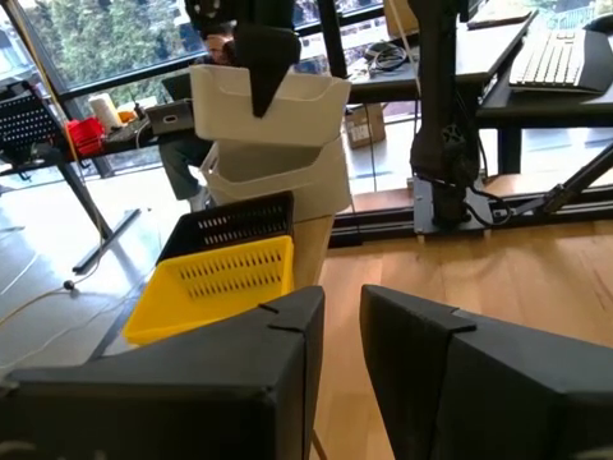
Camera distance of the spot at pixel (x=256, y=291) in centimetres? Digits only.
46
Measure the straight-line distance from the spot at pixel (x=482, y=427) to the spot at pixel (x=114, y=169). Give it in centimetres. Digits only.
433
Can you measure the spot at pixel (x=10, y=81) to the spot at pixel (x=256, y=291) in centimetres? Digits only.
252
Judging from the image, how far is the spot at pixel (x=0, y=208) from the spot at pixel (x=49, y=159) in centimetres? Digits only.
285
